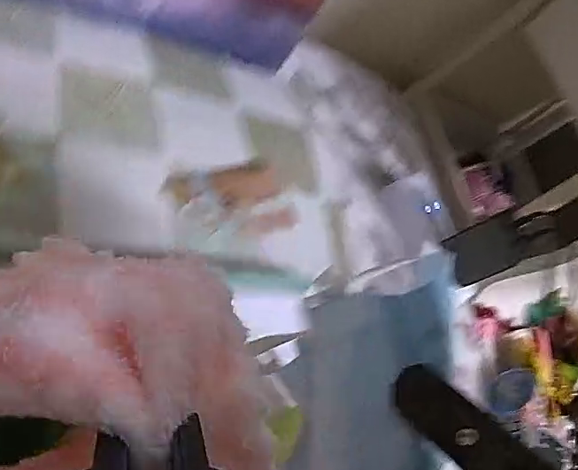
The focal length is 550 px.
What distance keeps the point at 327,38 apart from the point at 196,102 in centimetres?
23.5

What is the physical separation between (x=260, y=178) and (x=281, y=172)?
0.073 ft

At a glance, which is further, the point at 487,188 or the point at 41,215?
the point at 487,188

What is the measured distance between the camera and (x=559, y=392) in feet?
1.755

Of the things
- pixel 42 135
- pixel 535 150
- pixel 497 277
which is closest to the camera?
pixel 42 135

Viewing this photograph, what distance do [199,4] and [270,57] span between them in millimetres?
80

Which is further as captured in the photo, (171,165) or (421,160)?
(421,160)

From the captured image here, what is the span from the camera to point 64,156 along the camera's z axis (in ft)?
0.885

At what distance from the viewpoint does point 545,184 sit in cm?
82.3

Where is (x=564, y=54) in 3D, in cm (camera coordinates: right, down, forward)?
(30.4, -19.2, 50.6)

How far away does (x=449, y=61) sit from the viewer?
611 millimetres

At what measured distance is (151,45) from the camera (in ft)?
1.172

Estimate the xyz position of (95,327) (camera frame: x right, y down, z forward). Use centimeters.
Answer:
(-4.4, 2.1, 11.6)

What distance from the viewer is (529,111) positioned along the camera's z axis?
0.820 metres

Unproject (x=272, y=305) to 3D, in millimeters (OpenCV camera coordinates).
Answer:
(-10, 41, 319)

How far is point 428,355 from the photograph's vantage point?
0.620 ft

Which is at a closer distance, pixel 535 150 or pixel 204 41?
pixel 204 41

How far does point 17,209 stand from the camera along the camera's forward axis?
0.239 metres

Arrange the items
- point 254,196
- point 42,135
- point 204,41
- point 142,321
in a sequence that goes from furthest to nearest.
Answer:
point 204,41, point 254,196, point 42,135, point 142,321

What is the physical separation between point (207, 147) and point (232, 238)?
0.064 meters

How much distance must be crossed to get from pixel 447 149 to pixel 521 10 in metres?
0.188

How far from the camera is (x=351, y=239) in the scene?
0.410m

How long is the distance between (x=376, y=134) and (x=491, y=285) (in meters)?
0.179
